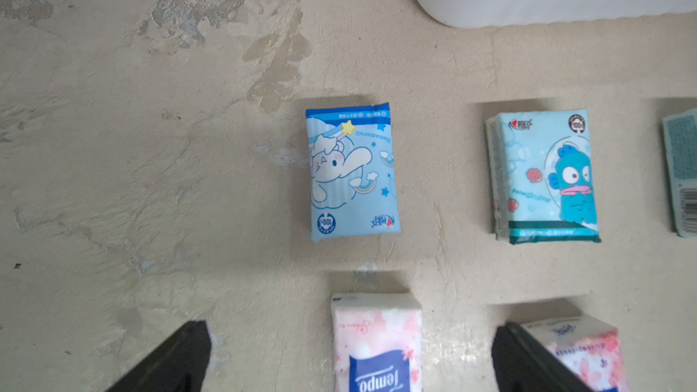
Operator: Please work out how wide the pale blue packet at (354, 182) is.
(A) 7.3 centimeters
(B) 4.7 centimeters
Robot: B
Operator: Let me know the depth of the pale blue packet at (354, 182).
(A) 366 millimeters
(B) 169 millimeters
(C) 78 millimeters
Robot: B
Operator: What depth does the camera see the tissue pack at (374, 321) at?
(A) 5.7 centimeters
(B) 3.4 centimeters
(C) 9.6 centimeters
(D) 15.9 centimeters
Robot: D
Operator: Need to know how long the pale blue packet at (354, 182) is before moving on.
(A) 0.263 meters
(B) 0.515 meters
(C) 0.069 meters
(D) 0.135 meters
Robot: C
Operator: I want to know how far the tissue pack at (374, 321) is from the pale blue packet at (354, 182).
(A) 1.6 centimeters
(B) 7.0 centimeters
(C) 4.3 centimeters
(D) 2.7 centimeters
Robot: B
